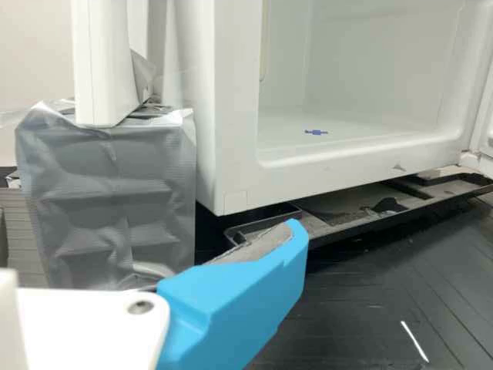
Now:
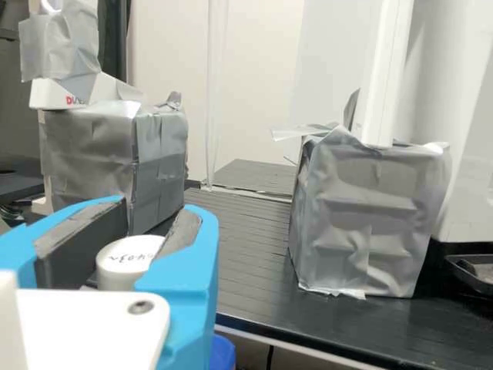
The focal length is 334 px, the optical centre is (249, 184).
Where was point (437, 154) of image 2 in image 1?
[177, 125]
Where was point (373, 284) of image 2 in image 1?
[147, 279]
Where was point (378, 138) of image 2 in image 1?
[93, 115]
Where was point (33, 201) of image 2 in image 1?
out of view
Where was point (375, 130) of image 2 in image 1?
[87, 106]
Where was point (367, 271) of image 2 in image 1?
[133, 268]
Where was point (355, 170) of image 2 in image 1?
[81, 157]
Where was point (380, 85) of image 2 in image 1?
[81, 47]
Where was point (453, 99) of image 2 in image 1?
[199, 56]
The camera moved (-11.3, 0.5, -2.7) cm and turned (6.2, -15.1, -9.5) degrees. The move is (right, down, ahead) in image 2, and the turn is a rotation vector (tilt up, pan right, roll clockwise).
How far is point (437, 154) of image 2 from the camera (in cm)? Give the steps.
In image 1: (177, 125)
Lens distortion: small
With the camera's turn undone = (177, 125) rotated by (-6.2, 15.1, 9.5) degrees = (274, 159)
Disparity in x = 274 - 437 = -163 px
Pixels from centre = 274 - 249 = 25 px
Depth = (focal length * move right - pixels from centre * move ahead) / disparity = (334 * (-11.3) - 25 * (-2.7)) / (-163) = (-3774.2 - (-67.5)) / (-163) = -3706.7 / (-163) = 22.7 cm
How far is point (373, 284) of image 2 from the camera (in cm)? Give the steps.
In image 1: (147, 279)
Lens distortion: small
With the camera's turn undone = (147, 279) rotated by (-6.2, 15.1, 9.5) degrees = (219, 303)
Disparity in x = 219 - 373 = -154 px
Pixels from centre = 219 - 249 = -30 px
Depth = (focal length * move right - pixels from centre * move ahead) / disparity = (334 * (-11.3) - (-30) * (-2.7)) / (-154) = (-3774.2 - 81) / (-154) = -3855.2 / (-154) = 25.0 cm
